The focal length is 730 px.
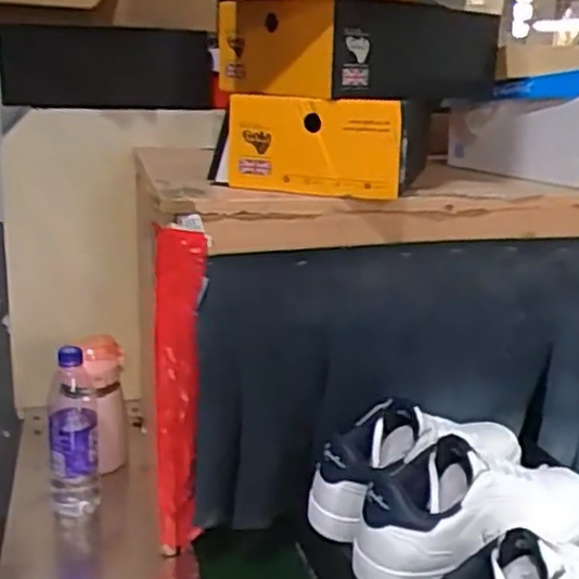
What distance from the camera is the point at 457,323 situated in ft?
2.93

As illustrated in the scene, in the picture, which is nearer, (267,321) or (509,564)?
(509,564)

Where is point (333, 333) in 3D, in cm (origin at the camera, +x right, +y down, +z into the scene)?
(5.1, 5.1, 85.2)

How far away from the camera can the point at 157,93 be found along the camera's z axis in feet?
3.44

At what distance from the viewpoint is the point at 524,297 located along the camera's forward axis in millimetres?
909

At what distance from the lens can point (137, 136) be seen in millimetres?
1075

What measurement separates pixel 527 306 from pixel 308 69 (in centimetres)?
39.6

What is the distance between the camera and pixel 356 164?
783 millimetres

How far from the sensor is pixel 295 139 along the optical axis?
0.80 m

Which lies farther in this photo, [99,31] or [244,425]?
[99,31]

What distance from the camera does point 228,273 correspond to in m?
0.80

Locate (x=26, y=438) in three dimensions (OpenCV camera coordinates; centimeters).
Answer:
(-41.1, 23.3, 114.1)

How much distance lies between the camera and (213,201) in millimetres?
762

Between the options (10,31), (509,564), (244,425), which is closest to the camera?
(509,564)

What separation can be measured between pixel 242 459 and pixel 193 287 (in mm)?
224

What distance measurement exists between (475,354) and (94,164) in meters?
0.62

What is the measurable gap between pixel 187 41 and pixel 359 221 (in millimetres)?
443

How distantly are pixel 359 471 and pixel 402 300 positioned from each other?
0.21m

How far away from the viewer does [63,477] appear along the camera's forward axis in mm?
942

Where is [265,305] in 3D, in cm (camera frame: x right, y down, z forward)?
(-2.7, 1.8, 82.2)

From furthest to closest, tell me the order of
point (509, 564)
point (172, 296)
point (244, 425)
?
1. point (244, 425)
2. point (172, 296)
3. point (509, 564)

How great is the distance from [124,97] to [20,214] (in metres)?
0.31
